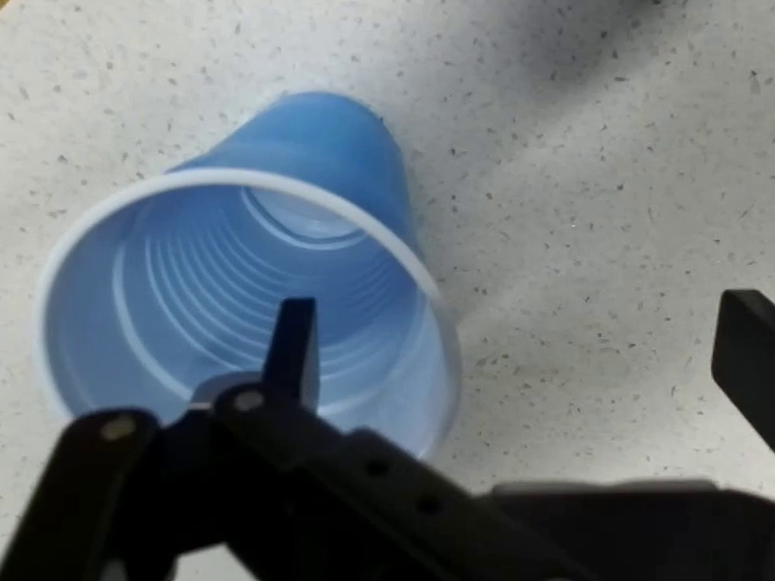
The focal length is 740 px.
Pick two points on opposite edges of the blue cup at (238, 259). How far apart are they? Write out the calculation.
Real size ≈ 7.4 cm
Edges: (62, 239), (435, 282)
Size in the image = √((435 - 62)² + (282 - 239)²) = 375 px
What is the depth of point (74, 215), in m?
0.28
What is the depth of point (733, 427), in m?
0.30
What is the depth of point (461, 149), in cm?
25.8
